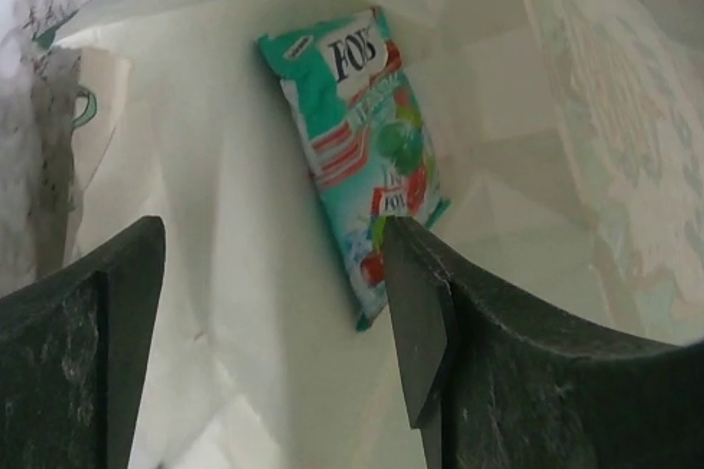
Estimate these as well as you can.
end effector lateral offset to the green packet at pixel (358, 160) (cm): right by 4
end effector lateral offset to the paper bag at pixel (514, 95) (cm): right by 14
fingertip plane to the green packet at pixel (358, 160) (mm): 91
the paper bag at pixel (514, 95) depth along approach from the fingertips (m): 0.16
